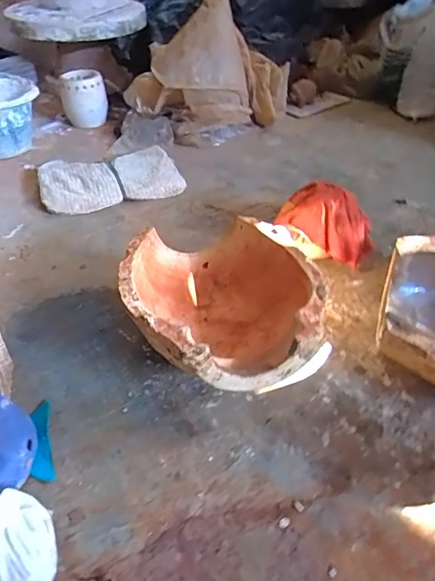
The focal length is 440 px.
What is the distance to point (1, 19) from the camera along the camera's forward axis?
5.377 ft

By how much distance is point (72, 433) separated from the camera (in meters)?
0.598

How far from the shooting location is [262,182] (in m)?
1.186

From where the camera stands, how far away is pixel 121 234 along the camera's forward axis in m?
0.952

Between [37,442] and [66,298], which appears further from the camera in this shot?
[66,298]

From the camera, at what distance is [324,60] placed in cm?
177.3

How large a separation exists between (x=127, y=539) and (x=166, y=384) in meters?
0.216

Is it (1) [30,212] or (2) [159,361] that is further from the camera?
(1) [30,212]

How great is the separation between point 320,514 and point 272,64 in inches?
48.55

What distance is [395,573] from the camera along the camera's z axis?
0.474 meters

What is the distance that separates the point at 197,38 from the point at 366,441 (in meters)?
1.074

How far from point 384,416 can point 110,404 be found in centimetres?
39.5

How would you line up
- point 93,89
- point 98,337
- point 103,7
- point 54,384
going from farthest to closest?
point 103,7
point 93,89
point 98,337
point 54,384

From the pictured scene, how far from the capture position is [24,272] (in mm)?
854

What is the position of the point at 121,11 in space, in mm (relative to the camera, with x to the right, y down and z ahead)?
(-318, -926, 1461)

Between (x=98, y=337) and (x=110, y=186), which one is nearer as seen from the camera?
(x=98, y=337)

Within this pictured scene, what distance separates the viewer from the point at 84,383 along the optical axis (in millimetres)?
659

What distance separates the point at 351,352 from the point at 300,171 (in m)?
0.622

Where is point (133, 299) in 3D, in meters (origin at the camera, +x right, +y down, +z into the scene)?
(-0.112, 0.012, 0.586)

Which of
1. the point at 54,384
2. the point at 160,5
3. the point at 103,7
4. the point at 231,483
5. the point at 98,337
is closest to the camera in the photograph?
the point at 231,483

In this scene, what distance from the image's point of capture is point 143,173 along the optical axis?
1.091 metres

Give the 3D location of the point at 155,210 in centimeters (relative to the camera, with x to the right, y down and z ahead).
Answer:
(-15.0, -19.1, 105.4)
